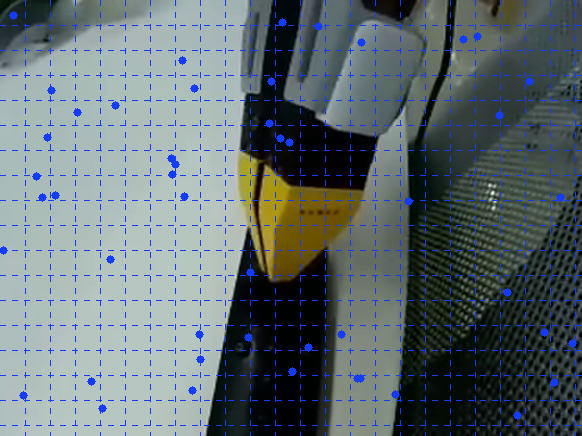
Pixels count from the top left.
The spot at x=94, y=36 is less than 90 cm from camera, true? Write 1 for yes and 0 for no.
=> 1
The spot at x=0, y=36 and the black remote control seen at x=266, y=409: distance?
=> ~54.0 cm
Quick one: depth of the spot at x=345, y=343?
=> ~14.8 cm
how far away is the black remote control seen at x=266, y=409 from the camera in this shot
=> ~11.8 cm
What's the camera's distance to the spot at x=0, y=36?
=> ~35.1 cm
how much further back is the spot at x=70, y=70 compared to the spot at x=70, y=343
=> ~19.7 cm
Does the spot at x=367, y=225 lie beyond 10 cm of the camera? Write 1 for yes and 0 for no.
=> 1
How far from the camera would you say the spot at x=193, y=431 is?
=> ~11.8 cm
